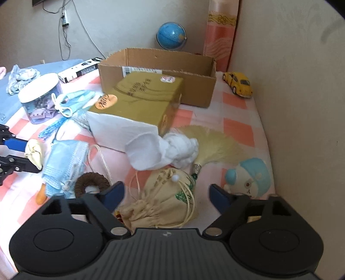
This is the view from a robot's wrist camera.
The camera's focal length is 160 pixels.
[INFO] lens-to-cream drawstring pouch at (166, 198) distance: 13.4 cm.
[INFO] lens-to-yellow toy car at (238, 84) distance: 33.2 cm.
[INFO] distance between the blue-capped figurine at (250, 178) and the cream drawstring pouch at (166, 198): 8.5 cm.
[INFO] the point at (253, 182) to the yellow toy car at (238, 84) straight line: 27.6 cm.
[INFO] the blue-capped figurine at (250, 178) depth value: 14.4 cm.
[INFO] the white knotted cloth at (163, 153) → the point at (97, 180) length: 8.0 cm.
